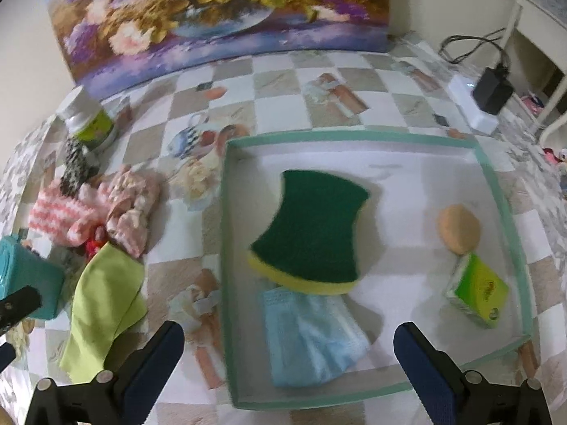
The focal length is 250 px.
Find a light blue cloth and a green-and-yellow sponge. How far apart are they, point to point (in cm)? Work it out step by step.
Light blue cloth: at (311, 337), depth ~ 17.2 cm
Green-and-yellow sponge: at (315, 231), depth ~ 17.7 cm
Offset across the image ~ 7.6 cm
Depth offset = 17.7 - 17.2 = 0.5 cm
Distance = sqrt(offset across the image**2 + depth offset**2) = sqrt(7.6**2 + 0.5**2) = 7.6 cm
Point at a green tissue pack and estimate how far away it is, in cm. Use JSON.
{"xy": [481, 288], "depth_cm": 17.3}
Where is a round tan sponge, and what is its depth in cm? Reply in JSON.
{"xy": [458, 223], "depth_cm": 20.5}
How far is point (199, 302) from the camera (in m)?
0.207
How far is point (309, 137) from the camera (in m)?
0.227
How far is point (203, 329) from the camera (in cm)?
19.9
